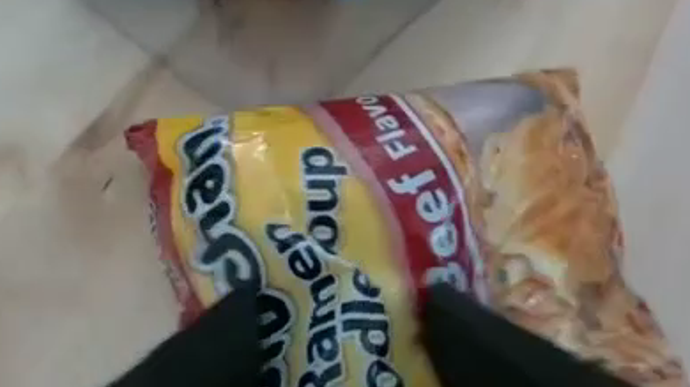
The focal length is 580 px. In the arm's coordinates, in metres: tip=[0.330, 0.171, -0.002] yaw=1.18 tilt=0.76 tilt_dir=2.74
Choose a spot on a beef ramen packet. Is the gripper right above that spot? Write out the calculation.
Beef ramen packet: at (367, 255)
Going straight down, the gripper lands at: (343, 317)
Offset right in the picture ≈ 0.002 m
Offset up in the picture ≈ 0.005 m
Picture right, in the arm's axes = (cos(yaw), sin(yaw)) = (cos(1.18), sin(1.18)) = (0.381, 0.925)
Picture up, in the arm's axes = (-sin(yaw), cos(yaw)) = (-0.925, 0.381)
Move = offset right * picture right + offset up * picture up = 0.002 * (0.381, 0.925) + 0.005 * (-0.925, 0.381) = (-0.004, 0.004) m
Goal = tip + move = (0.330, 0.171) + (-0.004, 0.004) = (0.326, 0.175) m
Length of the move = sqrt((-0.004)^2 + 0.004^2) = 0.006 m
Lined up (within 0.02 m)? 0.006 < 0.02, so yes
